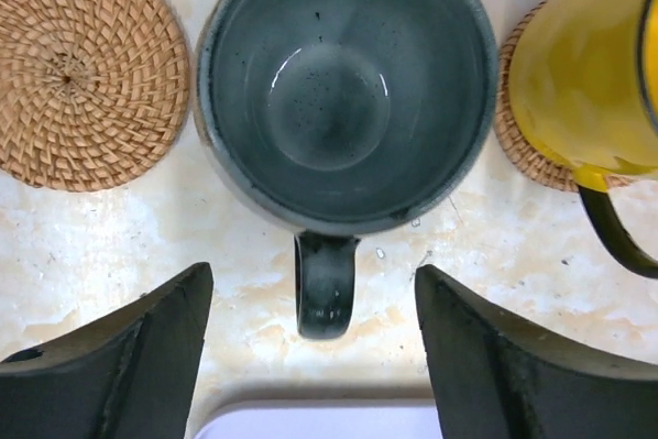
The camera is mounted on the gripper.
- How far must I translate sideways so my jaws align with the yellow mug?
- 3.5 in to the right
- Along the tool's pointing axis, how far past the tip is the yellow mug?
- 1.8 in
